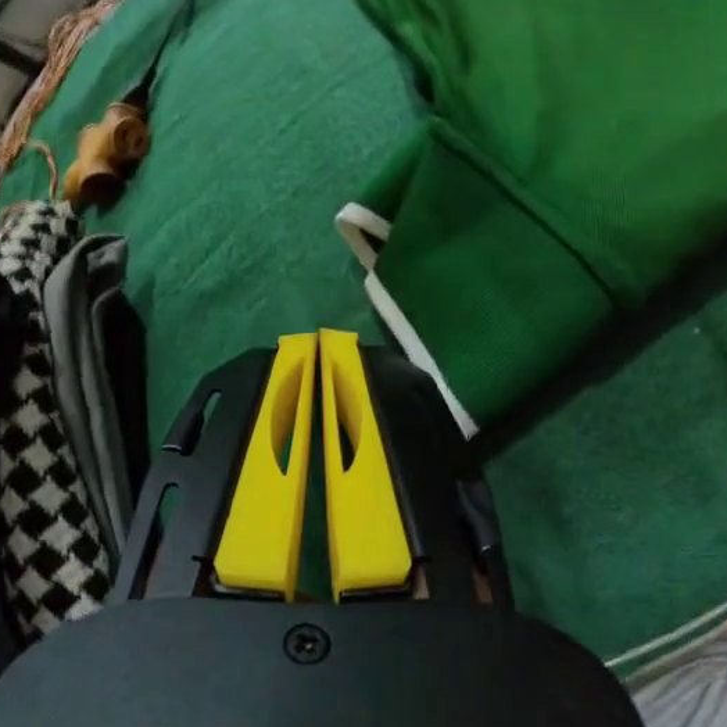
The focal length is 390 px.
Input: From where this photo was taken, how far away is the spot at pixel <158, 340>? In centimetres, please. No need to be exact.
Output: 24 centimetres.
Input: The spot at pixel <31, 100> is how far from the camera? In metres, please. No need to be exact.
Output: 0.37 metres.
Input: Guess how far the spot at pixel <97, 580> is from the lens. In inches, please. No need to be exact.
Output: 6 inches.
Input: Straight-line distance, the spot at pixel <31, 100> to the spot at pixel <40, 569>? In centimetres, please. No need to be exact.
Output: 67 centimetres.
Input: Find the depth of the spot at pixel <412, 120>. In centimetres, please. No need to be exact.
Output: 18 centimetres.
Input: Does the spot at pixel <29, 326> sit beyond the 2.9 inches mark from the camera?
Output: Yes.
